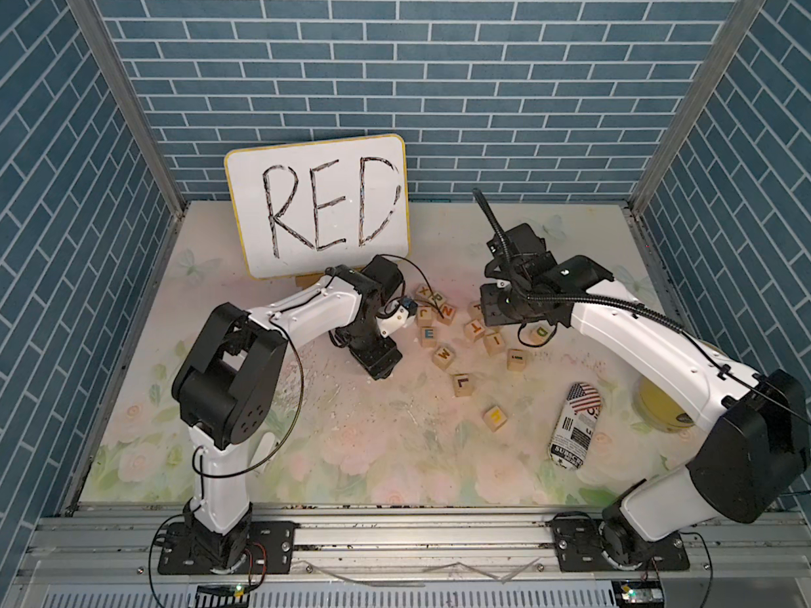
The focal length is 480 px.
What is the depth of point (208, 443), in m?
0.537
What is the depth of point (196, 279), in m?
1.088
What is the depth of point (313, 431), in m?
0.870
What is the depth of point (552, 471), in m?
0.831
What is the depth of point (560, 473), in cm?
82.2
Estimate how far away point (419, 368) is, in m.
0.949
